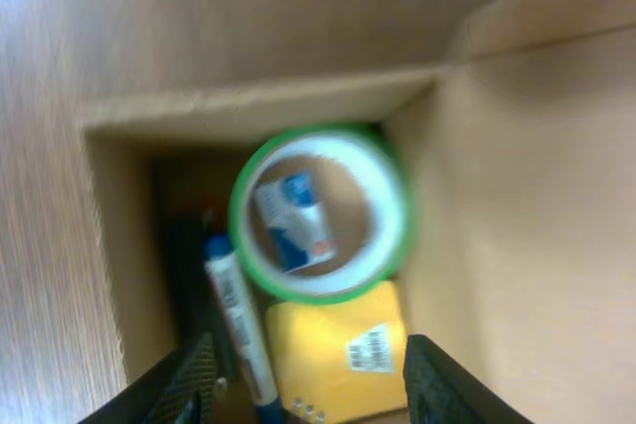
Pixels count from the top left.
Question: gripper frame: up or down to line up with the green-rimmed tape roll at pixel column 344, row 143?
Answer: up

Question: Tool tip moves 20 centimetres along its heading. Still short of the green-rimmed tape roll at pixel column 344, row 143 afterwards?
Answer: no

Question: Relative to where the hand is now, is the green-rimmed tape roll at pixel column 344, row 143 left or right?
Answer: right

